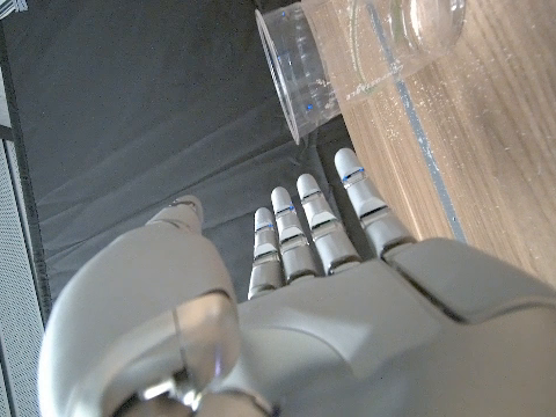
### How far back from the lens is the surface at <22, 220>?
1.24 m

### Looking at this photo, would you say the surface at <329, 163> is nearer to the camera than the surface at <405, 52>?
no

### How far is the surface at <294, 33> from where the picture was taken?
0.17 m

